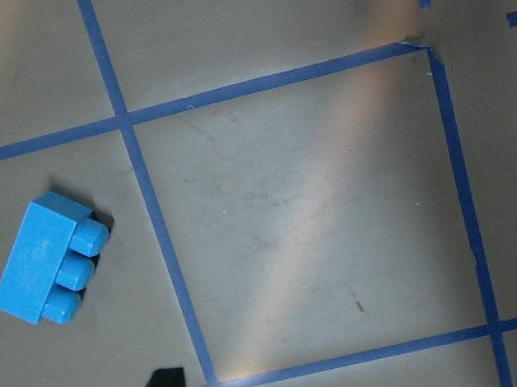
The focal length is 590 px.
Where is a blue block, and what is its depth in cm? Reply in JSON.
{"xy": [50, 266], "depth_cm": 43.8}
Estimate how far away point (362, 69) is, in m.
0.427
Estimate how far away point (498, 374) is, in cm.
48.1
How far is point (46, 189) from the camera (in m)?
0.454
